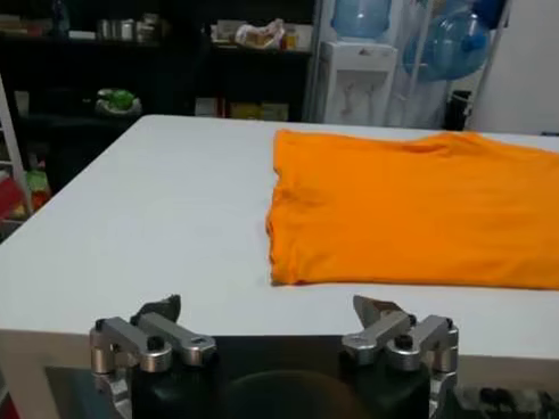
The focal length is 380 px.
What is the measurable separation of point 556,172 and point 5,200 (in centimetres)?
81.7

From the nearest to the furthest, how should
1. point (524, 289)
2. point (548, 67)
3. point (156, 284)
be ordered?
point (156, 284), point (524, 289), point (548, 67)

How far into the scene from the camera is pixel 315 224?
1.330 feet

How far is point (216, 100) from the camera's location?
1998mm

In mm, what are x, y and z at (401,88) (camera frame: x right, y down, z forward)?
(627, -628, 1996)

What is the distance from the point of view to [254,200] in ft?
1.492

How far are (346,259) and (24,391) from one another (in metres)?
0.311

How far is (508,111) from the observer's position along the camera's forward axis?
226.9cm

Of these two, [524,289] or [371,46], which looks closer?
[524,289]

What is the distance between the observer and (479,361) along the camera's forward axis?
0.882ft

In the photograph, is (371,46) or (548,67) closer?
(371,46)

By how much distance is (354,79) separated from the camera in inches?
68.92

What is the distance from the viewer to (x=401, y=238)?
393 millimetres

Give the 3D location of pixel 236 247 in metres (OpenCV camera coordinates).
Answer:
(-0.043, 0.037, 0.361)

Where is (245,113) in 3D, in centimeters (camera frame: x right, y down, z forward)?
(-18.9, -51.9, 202.2)

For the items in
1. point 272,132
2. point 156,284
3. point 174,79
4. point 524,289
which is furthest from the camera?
point 174,79

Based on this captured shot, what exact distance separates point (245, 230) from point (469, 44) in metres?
1.633

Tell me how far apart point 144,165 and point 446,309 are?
0.417m

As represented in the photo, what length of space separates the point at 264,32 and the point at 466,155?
129.1 cm

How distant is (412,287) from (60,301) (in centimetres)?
28.8

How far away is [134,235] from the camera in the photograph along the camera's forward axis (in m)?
0.365

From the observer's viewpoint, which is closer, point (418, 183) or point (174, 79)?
point (418, 183)

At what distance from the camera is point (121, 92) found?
5.941 ft
